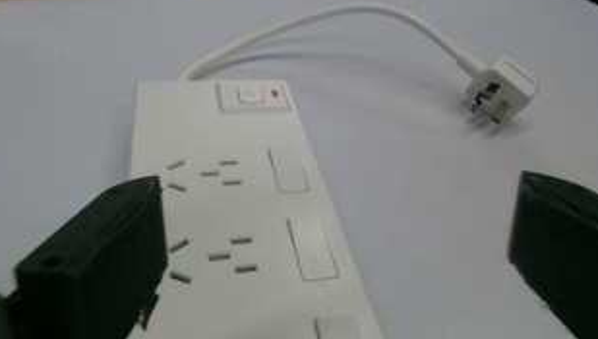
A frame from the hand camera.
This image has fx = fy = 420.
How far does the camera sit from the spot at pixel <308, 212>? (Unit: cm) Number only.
17.8
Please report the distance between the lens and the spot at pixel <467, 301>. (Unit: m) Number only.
0.185
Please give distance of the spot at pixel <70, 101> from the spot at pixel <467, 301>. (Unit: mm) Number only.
239
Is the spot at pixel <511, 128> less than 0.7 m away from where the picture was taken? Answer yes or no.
Yes
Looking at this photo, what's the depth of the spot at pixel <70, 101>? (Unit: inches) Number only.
9.7
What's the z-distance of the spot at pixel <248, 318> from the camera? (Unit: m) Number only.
0.139
